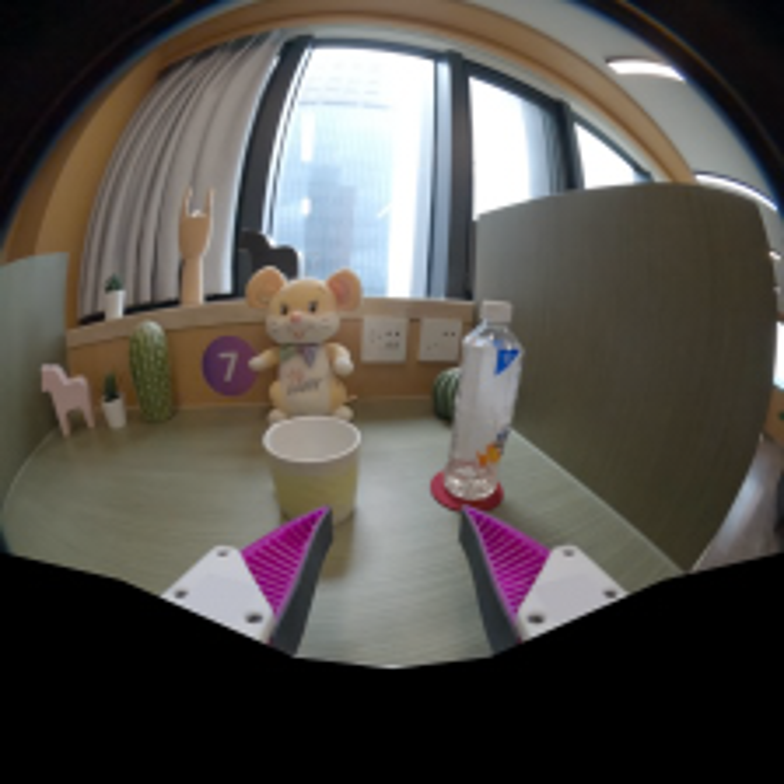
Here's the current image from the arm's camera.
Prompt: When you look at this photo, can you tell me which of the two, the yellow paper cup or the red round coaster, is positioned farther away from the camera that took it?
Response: the red round coaster

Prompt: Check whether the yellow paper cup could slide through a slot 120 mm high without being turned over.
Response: yep

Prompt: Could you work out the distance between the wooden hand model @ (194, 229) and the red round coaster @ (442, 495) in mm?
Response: 695 mm

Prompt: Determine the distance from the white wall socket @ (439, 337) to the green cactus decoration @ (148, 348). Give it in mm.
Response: 559 mm

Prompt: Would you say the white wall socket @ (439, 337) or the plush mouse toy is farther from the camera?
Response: the white wall socket

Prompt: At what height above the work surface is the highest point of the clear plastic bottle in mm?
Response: 208 mm

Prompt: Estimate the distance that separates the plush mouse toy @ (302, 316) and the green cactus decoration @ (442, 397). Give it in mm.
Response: 266 mm

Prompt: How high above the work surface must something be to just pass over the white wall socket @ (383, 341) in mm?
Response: 161 mm

